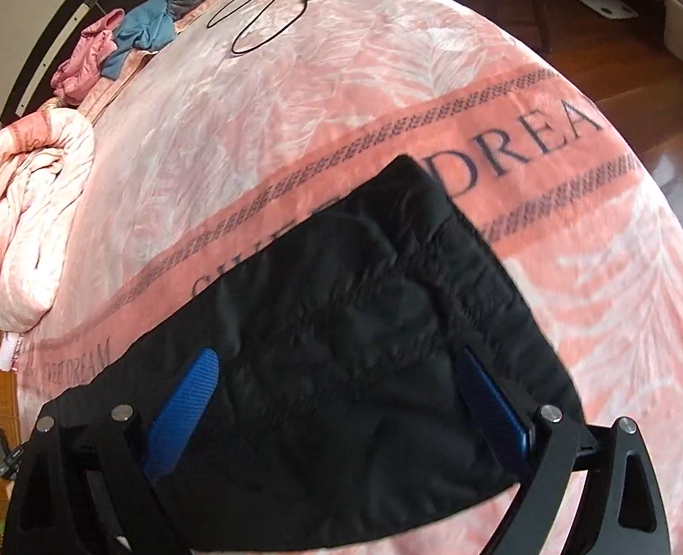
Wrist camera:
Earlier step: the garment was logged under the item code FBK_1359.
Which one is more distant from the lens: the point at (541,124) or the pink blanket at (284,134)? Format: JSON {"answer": "pink blanket at (284,134)"}
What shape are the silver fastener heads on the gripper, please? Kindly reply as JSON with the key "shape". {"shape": "round"}
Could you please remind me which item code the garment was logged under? FBK_1359
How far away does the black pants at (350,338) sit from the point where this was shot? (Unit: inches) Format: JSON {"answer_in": 7.1}
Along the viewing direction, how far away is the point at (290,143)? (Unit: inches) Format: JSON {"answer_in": 10.5}
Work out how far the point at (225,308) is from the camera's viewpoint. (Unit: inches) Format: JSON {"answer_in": 8.8}
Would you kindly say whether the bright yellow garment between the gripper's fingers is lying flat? The garment between the gripper's fingers is black, not yellow, and it is lying fairly flat.
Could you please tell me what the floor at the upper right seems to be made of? Dark brown wood
